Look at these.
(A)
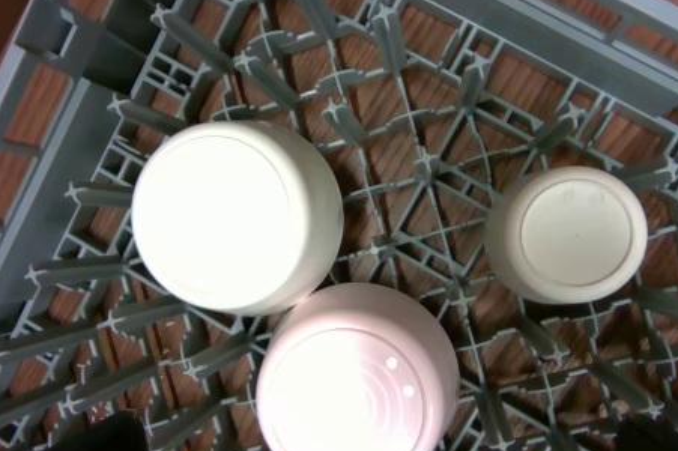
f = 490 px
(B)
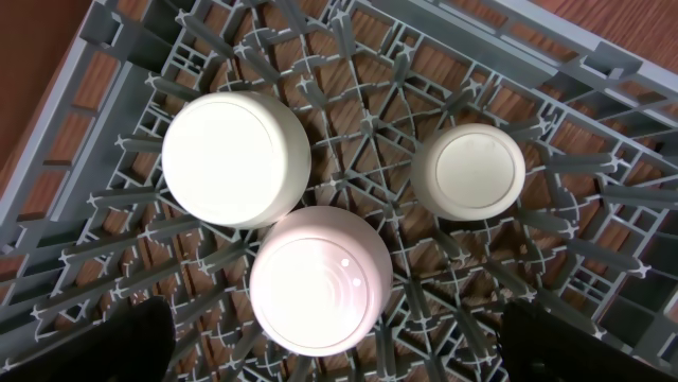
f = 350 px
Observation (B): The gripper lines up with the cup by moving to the left.
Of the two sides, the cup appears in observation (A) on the right.
